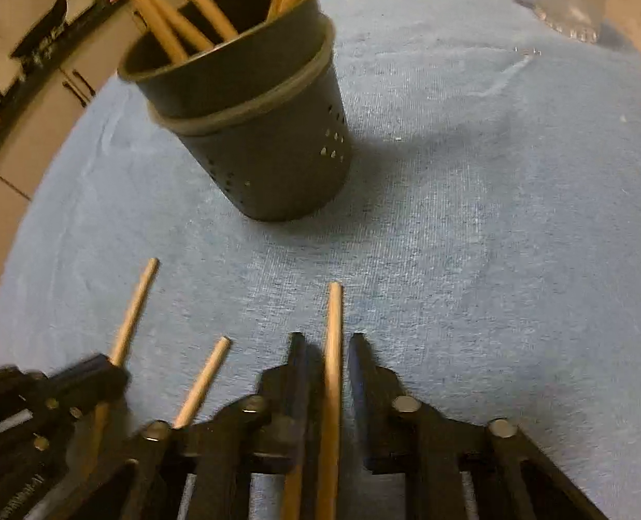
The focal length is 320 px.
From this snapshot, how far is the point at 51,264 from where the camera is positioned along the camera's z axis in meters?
0.201

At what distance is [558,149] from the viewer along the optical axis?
13.5cm

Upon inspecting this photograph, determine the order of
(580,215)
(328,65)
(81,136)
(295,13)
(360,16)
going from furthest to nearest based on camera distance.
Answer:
(81,136) → (360,16) → (580,215) → (328,65) → (295,13)

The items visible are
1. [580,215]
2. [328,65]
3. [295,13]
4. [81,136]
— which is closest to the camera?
[295,13]

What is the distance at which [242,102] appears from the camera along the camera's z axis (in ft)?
0.288

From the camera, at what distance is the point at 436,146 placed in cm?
15.3

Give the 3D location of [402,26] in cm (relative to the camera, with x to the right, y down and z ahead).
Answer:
(6.9, -19.9, 21.0)

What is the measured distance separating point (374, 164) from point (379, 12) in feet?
0.644

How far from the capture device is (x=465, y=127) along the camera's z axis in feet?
0.506

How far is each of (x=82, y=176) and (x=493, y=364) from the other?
34.7 centimetres

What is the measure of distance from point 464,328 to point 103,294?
205 mm

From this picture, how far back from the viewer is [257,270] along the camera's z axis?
14.9 centimetres

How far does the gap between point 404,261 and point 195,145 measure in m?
0.098

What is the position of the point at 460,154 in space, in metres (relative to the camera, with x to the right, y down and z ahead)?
(0.073, -0.055, 0.148)

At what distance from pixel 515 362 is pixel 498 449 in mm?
61

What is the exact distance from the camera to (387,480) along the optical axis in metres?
0.100

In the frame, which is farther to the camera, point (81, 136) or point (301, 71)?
point (81, 136)

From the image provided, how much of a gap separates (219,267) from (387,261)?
0.082 metres

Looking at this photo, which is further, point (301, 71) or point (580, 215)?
point (580, 215)

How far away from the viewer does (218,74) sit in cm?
7.6

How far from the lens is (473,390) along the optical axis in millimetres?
106

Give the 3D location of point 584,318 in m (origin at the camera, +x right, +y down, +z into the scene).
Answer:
(0.116, 0.026, 0.102)

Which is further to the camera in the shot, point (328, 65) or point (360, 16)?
point (360, 16)
